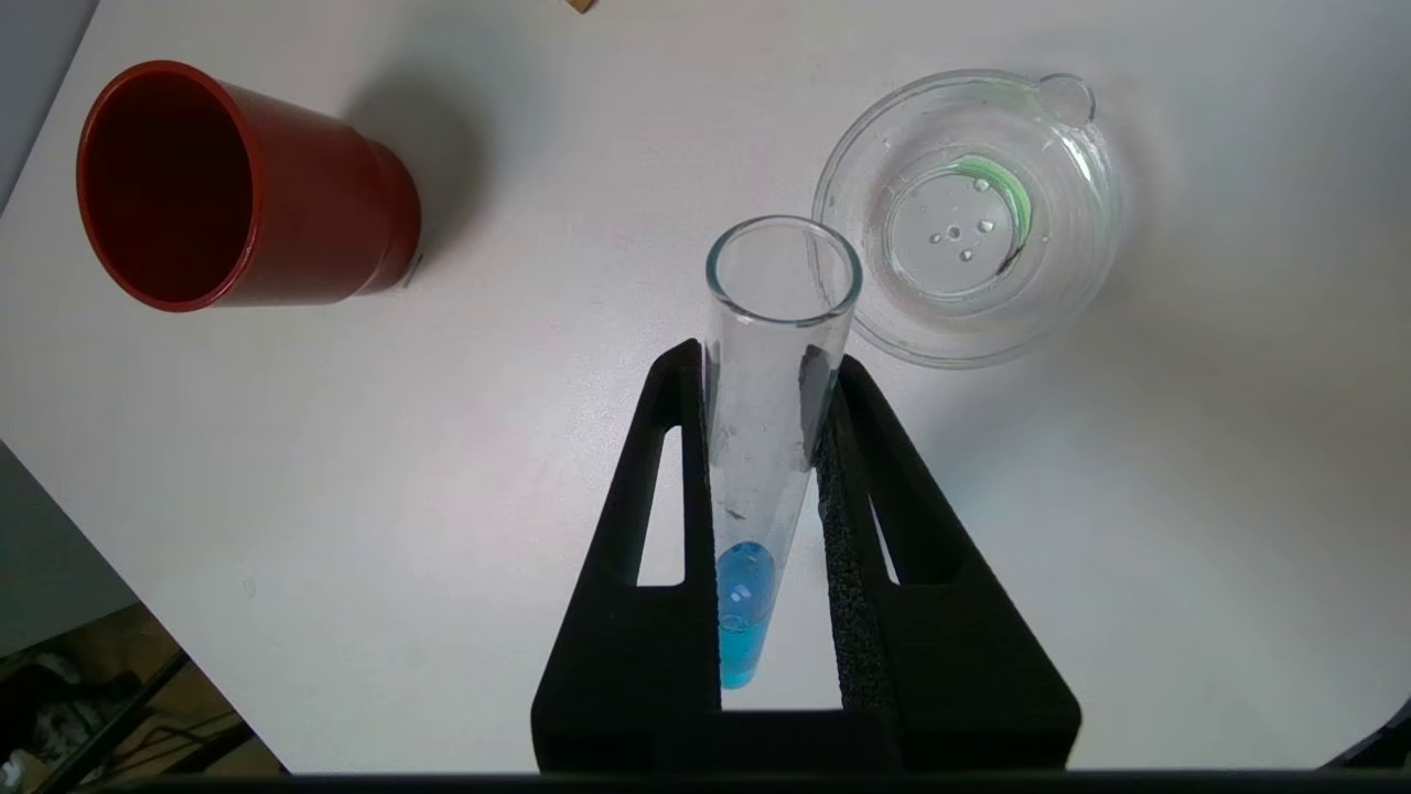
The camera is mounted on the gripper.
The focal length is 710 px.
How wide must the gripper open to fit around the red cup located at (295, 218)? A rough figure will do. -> About 8 cm
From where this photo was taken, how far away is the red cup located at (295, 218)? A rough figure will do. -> About 24 cm
